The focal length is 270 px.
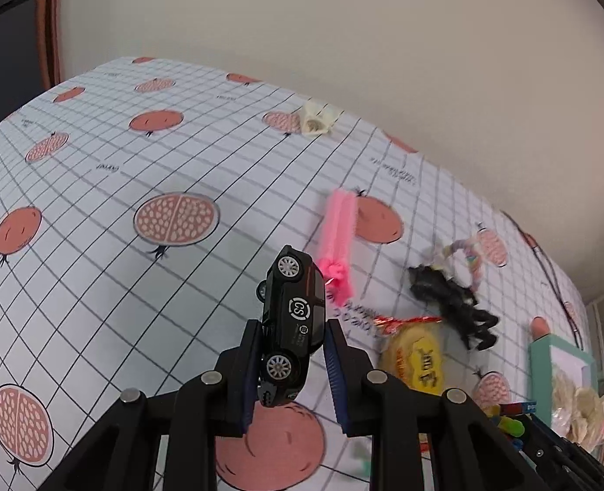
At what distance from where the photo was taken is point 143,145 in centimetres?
24.8

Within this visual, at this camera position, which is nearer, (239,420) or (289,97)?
(239,420)

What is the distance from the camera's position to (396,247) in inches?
9.67

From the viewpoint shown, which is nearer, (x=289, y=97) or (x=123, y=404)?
(x=123, y=404)

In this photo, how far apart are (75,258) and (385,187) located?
1.055 ft

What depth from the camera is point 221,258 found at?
19.1cm

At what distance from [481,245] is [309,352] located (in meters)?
0.305

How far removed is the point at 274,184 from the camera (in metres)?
0.253

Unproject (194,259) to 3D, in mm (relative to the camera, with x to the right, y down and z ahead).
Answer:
(-79, 10, 185)

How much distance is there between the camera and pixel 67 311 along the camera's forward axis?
131mm

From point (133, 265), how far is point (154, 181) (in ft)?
0.306

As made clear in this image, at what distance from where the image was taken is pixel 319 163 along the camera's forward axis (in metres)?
0.294

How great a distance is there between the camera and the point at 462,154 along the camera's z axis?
15.45 inches

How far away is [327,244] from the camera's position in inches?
7.62

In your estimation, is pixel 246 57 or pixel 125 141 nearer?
pixel 125 141

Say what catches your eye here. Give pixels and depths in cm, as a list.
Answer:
- black toy car [291,321]: 10.6 cm

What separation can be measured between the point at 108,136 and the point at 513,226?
62.6cm

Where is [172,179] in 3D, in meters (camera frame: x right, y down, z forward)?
(-0.121, -0.063, 0.227)
